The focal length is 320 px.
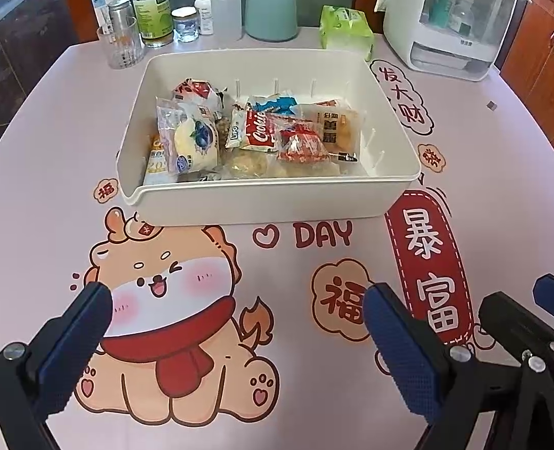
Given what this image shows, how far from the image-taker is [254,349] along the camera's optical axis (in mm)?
289

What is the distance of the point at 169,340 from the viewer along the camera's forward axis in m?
0.284

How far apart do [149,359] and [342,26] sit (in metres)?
0.614

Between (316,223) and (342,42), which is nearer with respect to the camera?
(316,223)

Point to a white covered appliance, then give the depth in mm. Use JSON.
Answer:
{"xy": [449, 9], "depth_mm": 439}

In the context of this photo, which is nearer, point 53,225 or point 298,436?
point 298,436

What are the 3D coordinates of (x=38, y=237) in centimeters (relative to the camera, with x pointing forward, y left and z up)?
(31.9, 30.2, -2.3)

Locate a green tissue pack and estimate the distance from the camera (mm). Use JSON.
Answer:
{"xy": [346, 27], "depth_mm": 508}

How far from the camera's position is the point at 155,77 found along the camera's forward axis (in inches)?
15.48

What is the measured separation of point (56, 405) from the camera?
0.196 feet

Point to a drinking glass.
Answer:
(121, 45)

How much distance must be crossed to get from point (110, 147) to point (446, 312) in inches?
19.44

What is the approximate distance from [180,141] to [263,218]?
0.123 meters

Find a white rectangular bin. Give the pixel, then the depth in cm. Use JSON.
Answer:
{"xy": [277, 204], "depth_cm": 31.8}

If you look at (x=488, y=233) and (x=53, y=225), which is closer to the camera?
(x=53, y=225)

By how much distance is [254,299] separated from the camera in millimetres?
314

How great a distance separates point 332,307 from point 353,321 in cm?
2.7

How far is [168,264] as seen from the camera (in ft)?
1.060

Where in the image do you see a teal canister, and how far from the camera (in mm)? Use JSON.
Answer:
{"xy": [272, 6], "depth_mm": 501}

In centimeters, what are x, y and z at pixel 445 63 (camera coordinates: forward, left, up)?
(54.1, -37.4, 32.9)

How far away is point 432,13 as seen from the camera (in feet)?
1.469

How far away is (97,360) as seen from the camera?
0.262 meters
